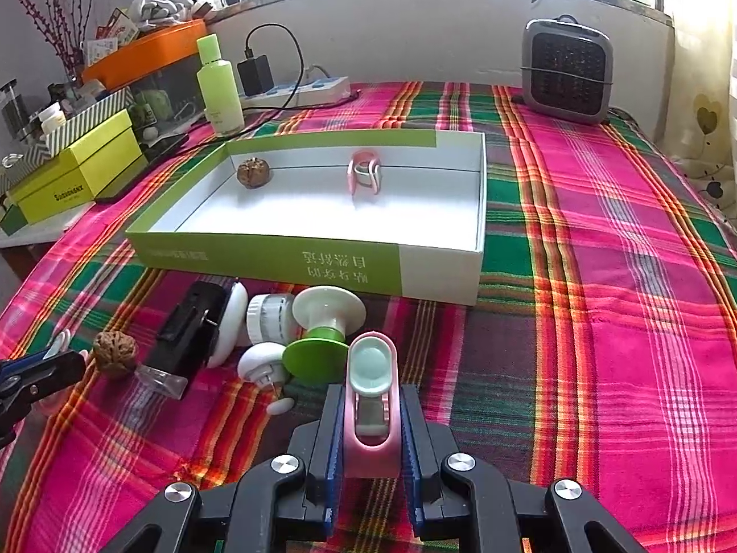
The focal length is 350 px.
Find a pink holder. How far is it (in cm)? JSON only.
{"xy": [365, 462], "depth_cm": 10.0}
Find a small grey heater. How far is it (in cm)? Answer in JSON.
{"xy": [567, 60], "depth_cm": 28.9}
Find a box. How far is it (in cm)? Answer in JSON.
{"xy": [428, 202], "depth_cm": 23.7}
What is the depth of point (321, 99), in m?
0.453
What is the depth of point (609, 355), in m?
0.140
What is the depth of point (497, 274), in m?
0.186
